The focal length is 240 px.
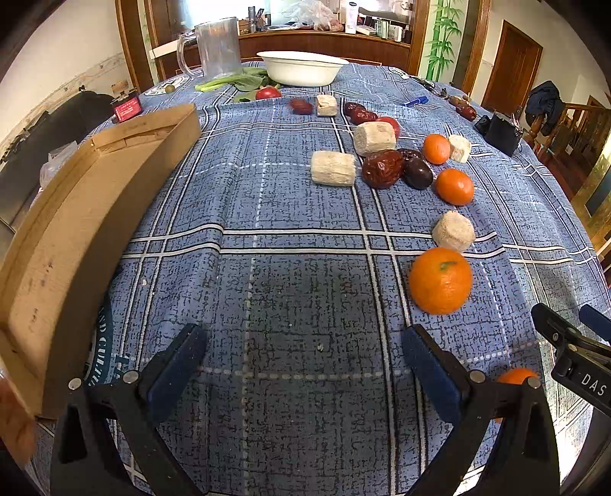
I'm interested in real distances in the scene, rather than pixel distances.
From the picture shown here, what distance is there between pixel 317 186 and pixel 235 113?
0.178 metres

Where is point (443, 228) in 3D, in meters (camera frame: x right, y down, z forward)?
(0.090, -0.018, 0.132)

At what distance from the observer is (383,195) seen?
167mm

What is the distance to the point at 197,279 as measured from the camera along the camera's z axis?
0.410 feet

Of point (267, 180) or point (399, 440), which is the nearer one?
point (399, 440)

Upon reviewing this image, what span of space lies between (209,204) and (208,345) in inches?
3.88

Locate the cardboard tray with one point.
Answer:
(72, 237)

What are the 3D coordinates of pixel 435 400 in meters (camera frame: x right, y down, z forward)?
(0.050, 0.055, 0.067)

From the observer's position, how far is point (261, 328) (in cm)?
11.3

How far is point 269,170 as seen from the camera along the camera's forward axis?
18.0 centimetres

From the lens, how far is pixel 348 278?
0.130 meters

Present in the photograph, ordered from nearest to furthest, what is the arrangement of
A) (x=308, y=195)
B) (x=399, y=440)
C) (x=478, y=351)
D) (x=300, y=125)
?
(x=399, y=440)
(x=478, y=351)
(x=308, y=195)
(x=300, y=125)

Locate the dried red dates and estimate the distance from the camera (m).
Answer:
(383,169), 0.155 m

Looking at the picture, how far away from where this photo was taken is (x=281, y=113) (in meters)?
0.247

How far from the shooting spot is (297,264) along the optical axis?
5.28 inches

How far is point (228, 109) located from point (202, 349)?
0.901 feet

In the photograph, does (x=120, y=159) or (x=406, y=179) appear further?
(x=120, y=159)

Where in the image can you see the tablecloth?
[298, 229]

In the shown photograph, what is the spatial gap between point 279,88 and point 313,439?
0.418 m

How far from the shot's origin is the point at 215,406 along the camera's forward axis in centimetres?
8.9
